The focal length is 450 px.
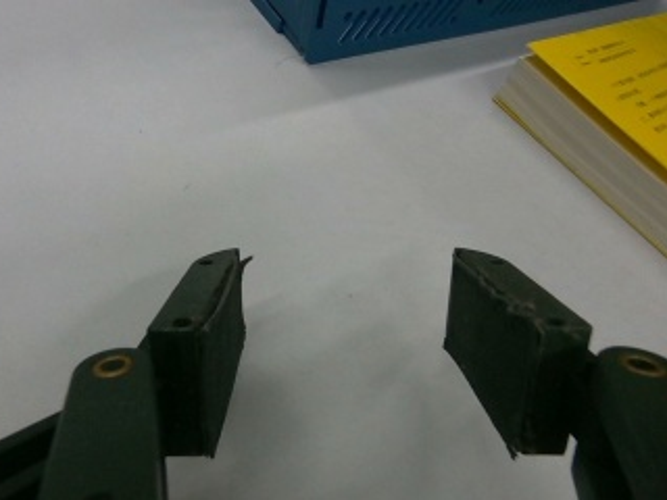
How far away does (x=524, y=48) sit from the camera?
0.729 ft

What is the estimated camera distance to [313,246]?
13.4 cm

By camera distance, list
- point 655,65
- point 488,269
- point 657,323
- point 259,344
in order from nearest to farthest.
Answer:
point 488,269
point 259,344
point 657,323
point 655,65

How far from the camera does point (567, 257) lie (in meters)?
0.153

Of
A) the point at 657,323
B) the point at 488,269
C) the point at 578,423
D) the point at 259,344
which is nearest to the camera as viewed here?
the point at 578,423

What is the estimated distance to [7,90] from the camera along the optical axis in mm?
142

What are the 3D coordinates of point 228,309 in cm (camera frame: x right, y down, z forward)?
(-1.9, 1.1, 8.1)

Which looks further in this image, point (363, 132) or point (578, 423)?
point (363, 132)

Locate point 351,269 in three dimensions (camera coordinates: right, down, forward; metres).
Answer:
(0.005, 0.006, 0.132)

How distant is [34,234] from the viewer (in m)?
0.117

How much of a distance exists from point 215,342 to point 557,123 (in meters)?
0.157

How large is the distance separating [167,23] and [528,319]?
176 millimetres

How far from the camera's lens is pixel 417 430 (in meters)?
0.111

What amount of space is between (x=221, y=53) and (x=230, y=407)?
0.136 m

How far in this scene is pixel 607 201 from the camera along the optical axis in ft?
0.557

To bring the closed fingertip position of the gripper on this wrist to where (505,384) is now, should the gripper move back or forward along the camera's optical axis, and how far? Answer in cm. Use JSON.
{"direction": "back", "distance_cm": 3.6}

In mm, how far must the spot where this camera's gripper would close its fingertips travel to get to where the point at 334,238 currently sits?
26

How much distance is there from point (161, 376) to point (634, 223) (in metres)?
0.168

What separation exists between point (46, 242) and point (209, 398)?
0.077 metres

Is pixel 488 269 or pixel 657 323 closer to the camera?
pixel 488 269

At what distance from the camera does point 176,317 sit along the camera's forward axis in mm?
69

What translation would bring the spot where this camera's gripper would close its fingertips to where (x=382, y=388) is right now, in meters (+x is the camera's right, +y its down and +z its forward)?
(0.008, 0.027, 0.001)

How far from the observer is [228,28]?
0.184 metres

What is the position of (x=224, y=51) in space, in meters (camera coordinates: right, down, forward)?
(-0.043, -0.078, 0.176)

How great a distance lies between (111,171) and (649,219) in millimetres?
179

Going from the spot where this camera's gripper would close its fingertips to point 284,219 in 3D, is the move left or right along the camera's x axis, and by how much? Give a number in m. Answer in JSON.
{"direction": "left", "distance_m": 0.019}

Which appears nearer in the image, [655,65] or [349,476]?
[349,476]
